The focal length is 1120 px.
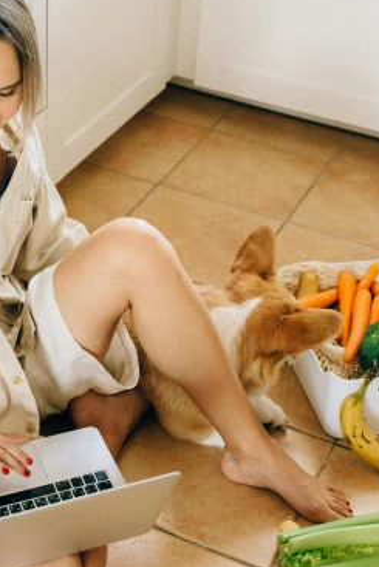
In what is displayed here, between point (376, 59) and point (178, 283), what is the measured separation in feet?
3.75

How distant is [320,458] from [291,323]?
272 mm

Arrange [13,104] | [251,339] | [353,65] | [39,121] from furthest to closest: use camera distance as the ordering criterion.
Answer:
1. [353,65]
2. [39,121]
3. [251,339]
4. [13,104]

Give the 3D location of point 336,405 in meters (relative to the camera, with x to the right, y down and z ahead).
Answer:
(0.24, 0.20, 1.88)

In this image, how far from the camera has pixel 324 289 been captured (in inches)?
82.8

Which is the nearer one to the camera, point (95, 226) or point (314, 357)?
point (314, 357)

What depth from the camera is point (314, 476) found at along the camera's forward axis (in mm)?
1851

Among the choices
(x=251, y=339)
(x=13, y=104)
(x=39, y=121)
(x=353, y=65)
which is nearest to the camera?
(x=13, y=104)

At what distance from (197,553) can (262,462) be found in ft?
0.56

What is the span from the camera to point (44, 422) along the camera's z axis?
72.8 inches

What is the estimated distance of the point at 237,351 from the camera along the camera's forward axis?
1.79 meters

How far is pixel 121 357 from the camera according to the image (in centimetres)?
177

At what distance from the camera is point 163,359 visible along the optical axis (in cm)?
170

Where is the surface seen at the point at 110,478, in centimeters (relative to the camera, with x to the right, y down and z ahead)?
(-11, 27, 158)

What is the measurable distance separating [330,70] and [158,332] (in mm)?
1187

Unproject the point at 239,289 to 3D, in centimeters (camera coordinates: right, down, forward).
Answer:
(8, 1, 185)

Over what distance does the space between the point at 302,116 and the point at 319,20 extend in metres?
0.31

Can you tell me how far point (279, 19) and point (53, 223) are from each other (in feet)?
3.51

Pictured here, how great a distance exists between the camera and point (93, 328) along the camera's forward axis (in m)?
1.67

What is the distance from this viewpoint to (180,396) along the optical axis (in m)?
1.84

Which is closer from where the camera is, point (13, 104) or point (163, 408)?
point (13, 104)

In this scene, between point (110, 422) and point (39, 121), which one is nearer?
point (110, 422)

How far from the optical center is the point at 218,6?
267cm
